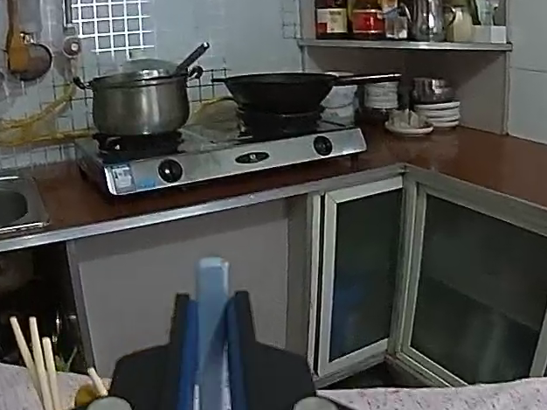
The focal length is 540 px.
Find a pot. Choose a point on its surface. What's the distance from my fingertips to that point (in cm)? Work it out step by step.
Where the fingertips would meet: at (211, 315), depth ≈ 12.9 cm
Pot: at (135, 103), depth ≈ 126.1 cm
Forward = object depth - fingertip depth = 126.1 - 12.9 = 113.2 cm
Right of the fingertips ≈ -17.0 cm
Down from the fingertips ≈ -18.7 cm
Distance = √(forward² + right² + down²) = √(113.2² + (-17.0)² + (-18.7)²) = 116.0 cm
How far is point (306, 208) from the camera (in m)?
1.324
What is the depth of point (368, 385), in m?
1.573
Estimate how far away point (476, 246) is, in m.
1.262
